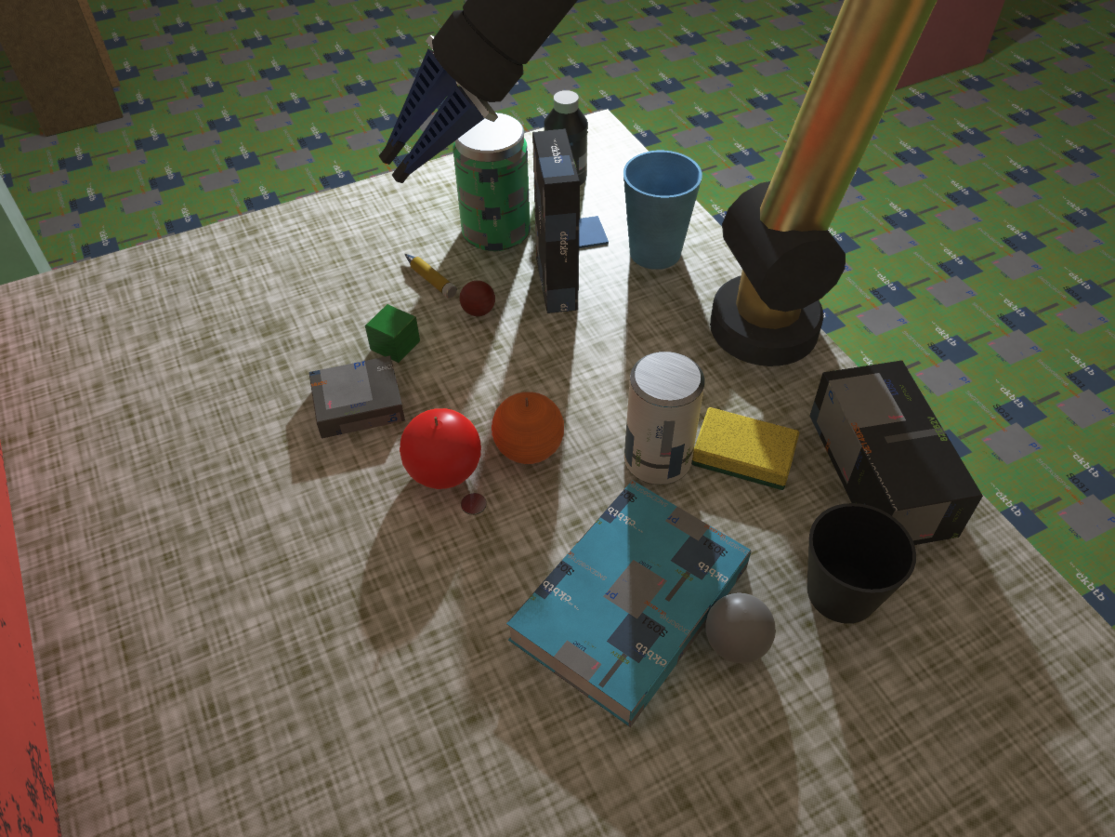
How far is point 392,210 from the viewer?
1.185m

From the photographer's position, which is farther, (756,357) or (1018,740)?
(756,357)

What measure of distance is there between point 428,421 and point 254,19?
251.4 centimetres

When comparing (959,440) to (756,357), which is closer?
(756,357)

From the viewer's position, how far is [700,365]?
101.0 centimetres

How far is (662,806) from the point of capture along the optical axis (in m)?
0.715

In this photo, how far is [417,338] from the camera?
40.44 inches

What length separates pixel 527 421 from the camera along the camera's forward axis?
0.880m

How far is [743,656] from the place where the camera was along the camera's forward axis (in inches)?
29.82

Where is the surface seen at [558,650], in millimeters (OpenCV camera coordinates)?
(1, 188, 766)

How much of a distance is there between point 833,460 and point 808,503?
0.056 meters

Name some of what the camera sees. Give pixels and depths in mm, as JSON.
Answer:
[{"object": "box", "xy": [894, 450], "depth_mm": 849}, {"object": "jar", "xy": [493, 184], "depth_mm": 1052}]

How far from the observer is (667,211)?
1.033 metres

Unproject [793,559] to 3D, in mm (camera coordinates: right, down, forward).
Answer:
(213, 127, 854)

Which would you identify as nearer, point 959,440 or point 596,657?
point 596,657

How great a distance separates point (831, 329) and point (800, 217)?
1.187 metres

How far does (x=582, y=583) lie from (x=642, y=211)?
443mm

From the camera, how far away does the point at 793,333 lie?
0.990 meters
